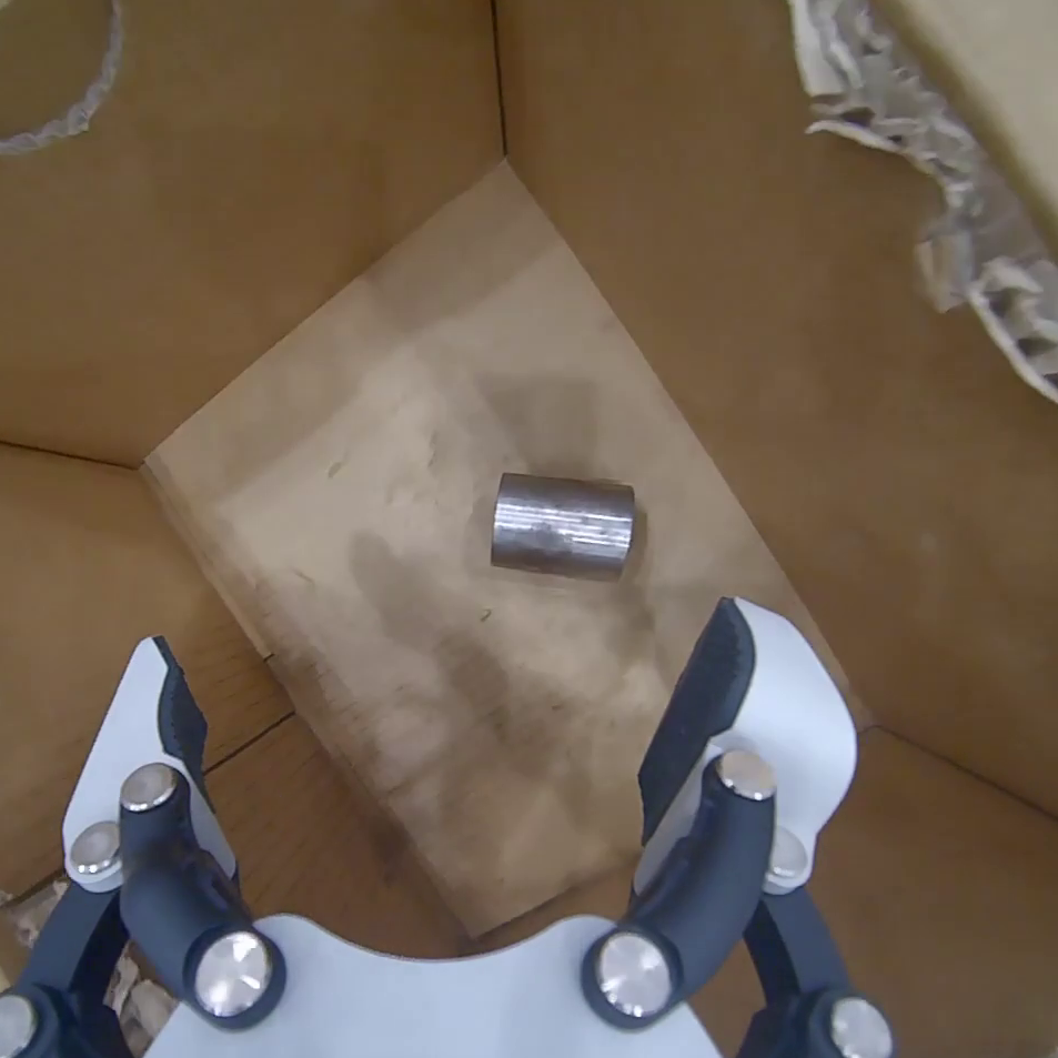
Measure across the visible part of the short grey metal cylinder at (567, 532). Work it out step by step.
Physical size ≈ 3.8 cm
Endpoints: (564, 577), (572, 478)
Size in the image = √((572 - 564)² + (577 - 478)²) = 99 px
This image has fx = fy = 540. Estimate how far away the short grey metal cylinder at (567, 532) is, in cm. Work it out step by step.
Depth = focal length × physical size / size in the image = 540 × 3.8 / 99 = 20.7 cm
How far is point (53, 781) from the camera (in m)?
0.142
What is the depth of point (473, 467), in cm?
23.5
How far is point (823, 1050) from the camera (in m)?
0.065
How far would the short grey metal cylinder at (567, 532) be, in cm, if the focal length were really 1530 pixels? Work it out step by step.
Depth = focal length × physical size / size in the image = 1530 × 3.8 / 99 = 58.7 cm
